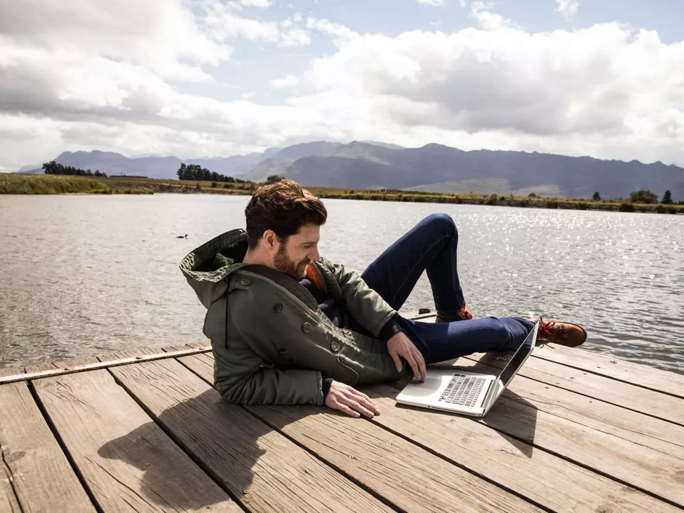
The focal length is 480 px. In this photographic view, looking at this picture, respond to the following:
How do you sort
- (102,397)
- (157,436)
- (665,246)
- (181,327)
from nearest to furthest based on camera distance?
1. (157,436)
2. (102,397)
3. (181,327)
4. (665,246)

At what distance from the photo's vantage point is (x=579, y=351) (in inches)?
193

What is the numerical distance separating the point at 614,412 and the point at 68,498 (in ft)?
11.3

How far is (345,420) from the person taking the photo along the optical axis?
3.19 metres

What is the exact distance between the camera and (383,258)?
4.28 m

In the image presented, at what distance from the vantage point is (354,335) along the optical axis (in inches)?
143

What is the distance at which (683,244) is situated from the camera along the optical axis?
3684cm

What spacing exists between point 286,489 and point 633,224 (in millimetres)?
74321

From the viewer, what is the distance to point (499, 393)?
3.33 metres

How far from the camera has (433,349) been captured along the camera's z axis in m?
3.95

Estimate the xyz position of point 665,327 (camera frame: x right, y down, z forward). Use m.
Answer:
(7.99, 1.75, 11.75)

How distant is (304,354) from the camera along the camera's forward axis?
10.7 ft

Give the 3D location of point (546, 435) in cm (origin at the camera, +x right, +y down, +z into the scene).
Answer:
(129, 114, 303)

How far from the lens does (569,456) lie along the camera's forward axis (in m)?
2.76

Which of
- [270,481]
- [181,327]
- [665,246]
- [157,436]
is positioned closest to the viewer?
[270,481]

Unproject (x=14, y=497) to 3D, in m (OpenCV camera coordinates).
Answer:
(-1.56, 1.15, 2.33)

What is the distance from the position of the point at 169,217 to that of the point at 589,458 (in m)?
40.0

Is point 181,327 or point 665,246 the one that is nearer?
point 181,327

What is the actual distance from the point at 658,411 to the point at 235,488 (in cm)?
304

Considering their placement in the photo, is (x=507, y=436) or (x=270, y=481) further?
(x=507, y=436)

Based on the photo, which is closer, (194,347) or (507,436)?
(507,436)

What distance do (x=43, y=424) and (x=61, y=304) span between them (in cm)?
908

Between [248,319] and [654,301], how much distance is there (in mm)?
15893
